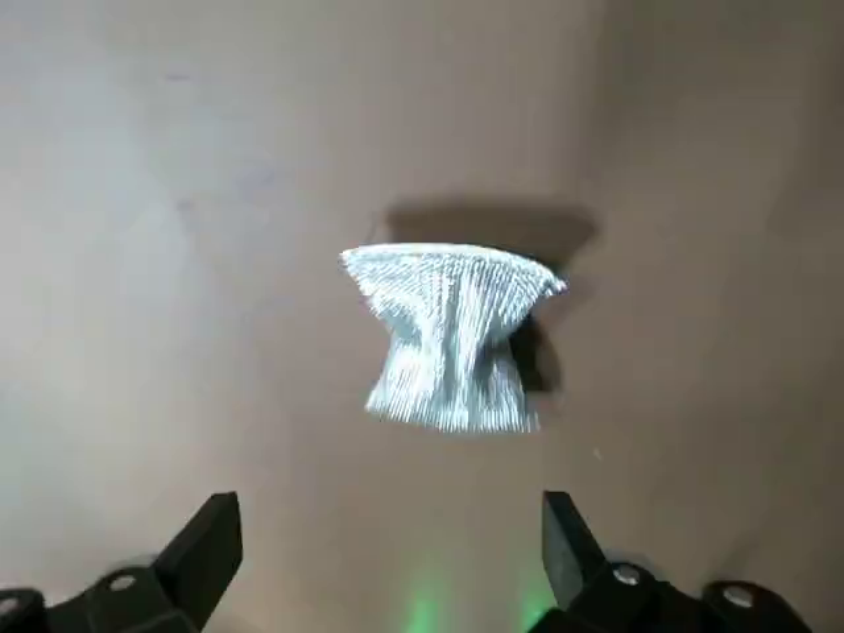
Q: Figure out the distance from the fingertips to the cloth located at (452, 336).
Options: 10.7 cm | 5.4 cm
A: 10.7 cm
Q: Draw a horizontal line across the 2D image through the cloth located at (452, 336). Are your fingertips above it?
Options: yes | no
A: no
